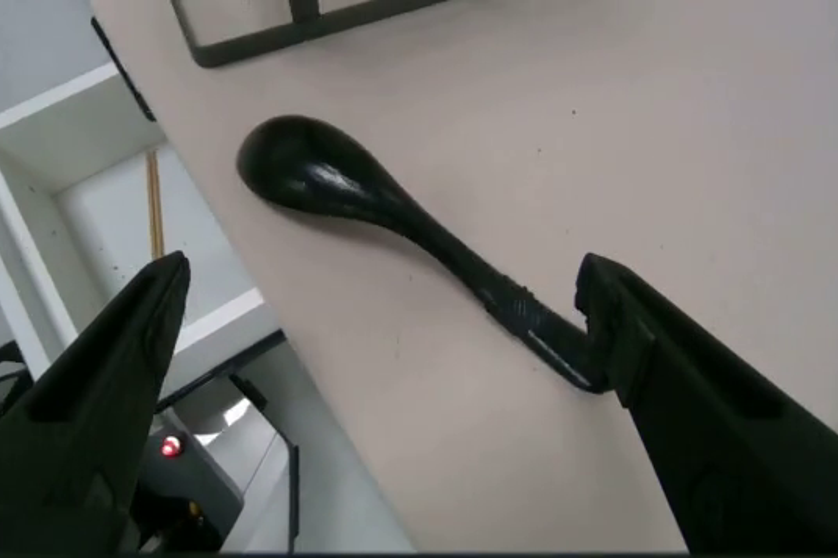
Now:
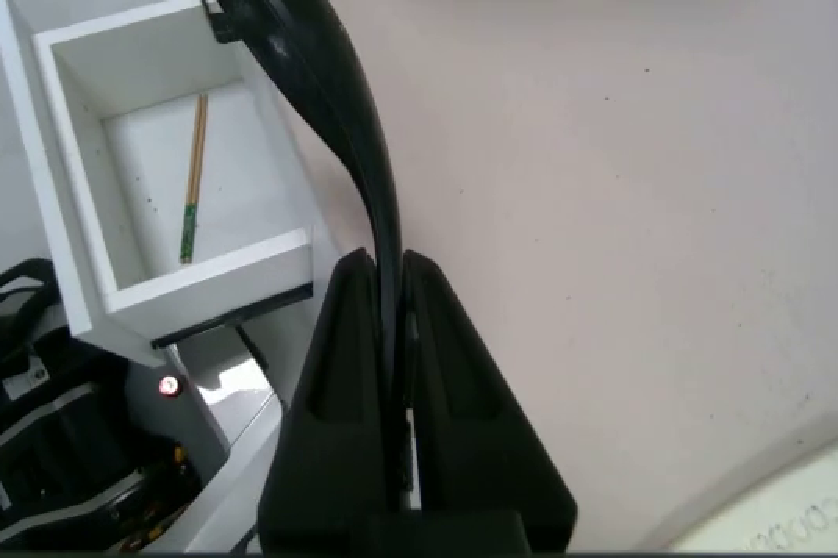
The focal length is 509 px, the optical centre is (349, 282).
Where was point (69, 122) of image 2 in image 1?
[17, 212]
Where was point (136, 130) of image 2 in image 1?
[90, 199]
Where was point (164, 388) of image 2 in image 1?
[167, 449]
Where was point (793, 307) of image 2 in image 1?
[753, 329]
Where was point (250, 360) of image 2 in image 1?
[247, 402]
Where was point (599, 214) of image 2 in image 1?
[551, 272]
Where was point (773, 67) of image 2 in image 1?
[694, 85]
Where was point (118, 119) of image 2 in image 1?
[70, 191]
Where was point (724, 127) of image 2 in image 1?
[658, 156]
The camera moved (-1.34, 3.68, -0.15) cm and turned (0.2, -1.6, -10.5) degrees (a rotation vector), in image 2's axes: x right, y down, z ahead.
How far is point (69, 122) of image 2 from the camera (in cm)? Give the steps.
Match in image 1: (17, 212)
Lens distortion: small
Without the rotation = (17, 212) rotated by (-0.2, 1.6, 10.5) degrees = (55, 158)
Parallax in y = 158 - 122 = 36 px
Pixels from centre = 158 - 282 = -124 px
Depth = (focal length * move down - pixels from centre * move ahead) / parallax = (509 * 3.68 - (-124) * (-0.15)) / 36 = (1873.12 - 18.6) / 36 = 1854.52 / 36 = 51.5 cm
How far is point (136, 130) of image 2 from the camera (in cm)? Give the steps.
Match in image 1: (90, 199)
Lens distortion: small
Without the rotation = (90, 199) rotated by (-0.2, 1.6, 10.5) degrees = (127, 158)
Parallax in y = 158 - 130 = 28 px
Pixels from centre = 158 - 282 = -124 px
Depth = (focal length * move down - pixels from centre * move ahead) / parallax = (509 * 3.68 - (-124) * (-0.15)) / 28 = (1873.12 - 18.6) / 28 = 1854.52 / 28 = 66.2 cm
